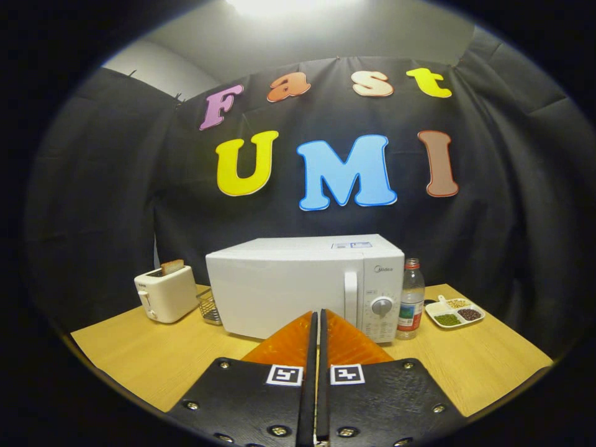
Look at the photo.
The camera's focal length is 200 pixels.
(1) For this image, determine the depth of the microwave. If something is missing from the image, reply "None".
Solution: ~333 millimeters.
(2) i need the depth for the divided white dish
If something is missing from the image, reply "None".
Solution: ~359 millimeters.
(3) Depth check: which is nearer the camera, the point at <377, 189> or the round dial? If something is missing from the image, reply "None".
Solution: The round dial.
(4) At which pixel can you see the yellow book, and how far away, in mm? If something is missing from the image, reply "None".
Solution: None
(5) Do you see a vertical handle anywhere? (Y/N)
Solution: Y.
